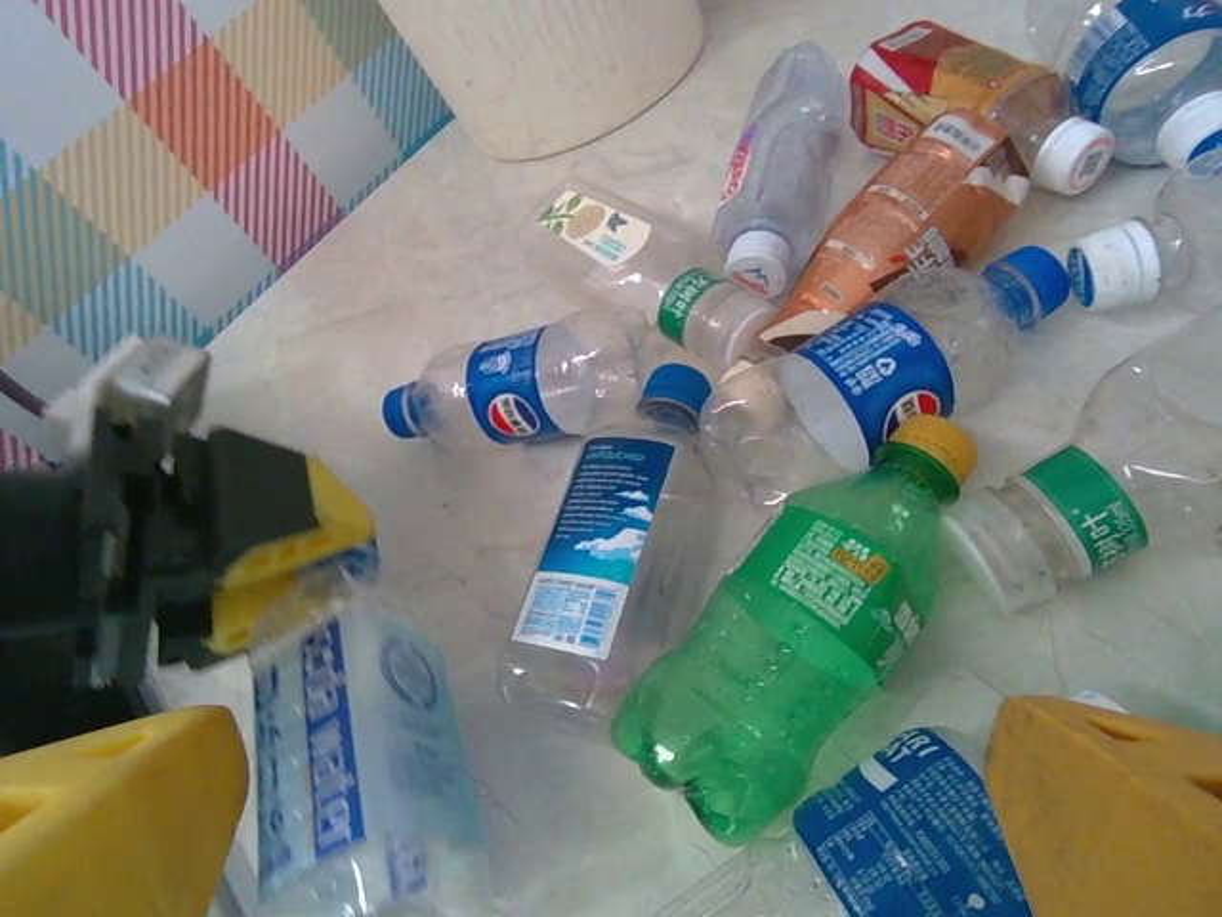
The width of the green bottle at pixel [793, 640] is 2.2 inches.
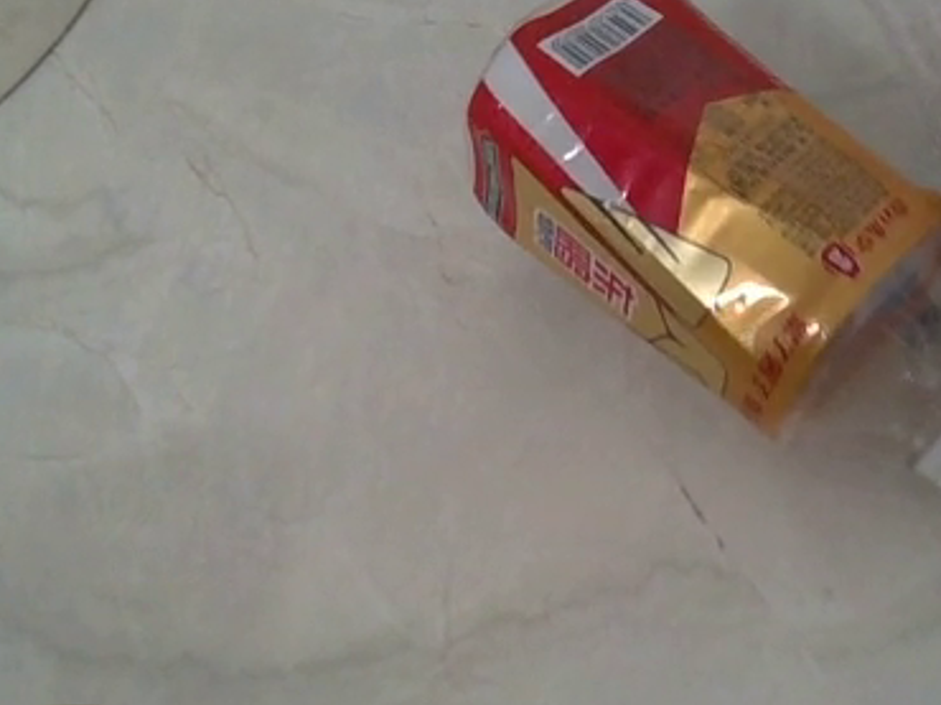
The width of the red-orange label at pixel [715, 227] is 2.2 inches.
